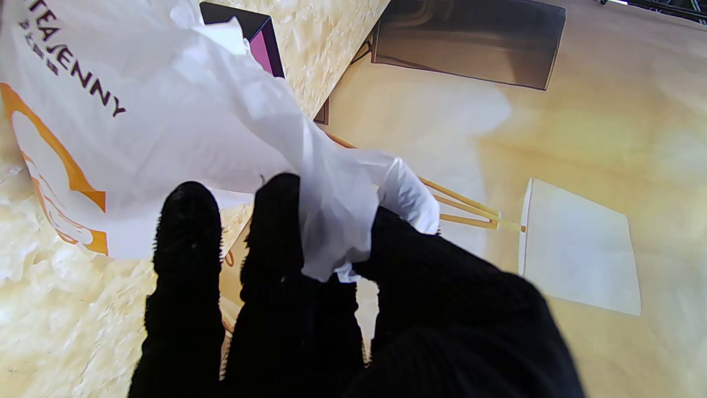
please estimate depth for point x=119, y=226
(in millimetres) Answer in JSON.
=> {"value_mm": 154}
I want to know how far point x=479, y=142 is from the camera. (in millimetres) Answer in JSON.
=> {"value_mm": 571}
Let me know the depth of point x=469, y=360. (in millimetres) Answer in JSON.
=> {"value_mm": 51}
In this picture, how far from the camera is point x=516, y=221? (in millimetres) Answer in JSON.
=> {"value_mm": 503}
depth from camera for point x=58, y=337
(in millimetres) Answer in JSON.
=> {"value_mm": 269}
